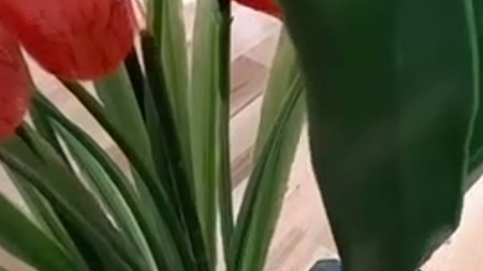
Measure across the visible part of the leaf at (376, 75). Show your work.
Real size ≈ 2.0 cm
Edge pixels: (305, 93), (472, 52)
Size in the image = sqrt((472 - 305)^2 + (93 - 52)^2) = 172 px
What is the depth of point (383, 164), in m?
0.075
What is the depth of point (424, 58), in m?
0.067
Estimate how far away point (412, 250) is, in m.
0.086
